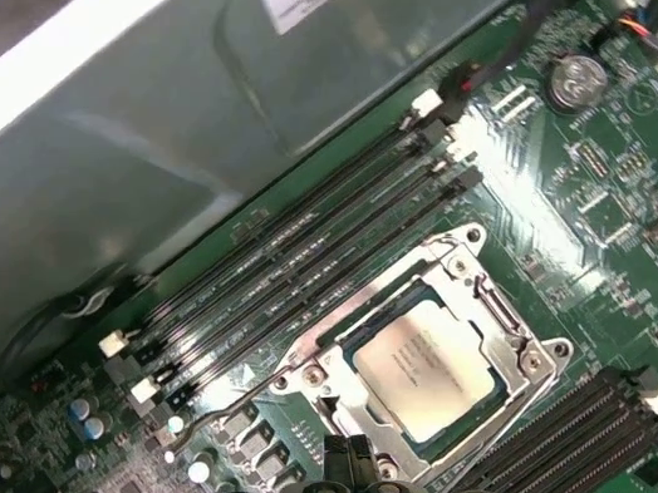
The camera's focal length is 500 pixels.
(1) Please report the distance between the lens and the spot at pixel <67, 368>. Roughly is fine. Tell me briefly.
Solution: The camera sees the spot at pixel <67, 368> at a depth of 8 inches.
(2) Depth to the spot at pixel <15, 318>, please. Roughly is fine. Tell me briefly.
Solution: In this image, the depth of the spot at pixel <15, 318> is roughly 6 inches.
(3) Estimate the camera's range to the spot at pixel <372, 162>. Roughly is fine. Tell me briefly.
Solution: Relative to the camera, the spot at pixel <372, 162> sits at a depth of 7 inches.
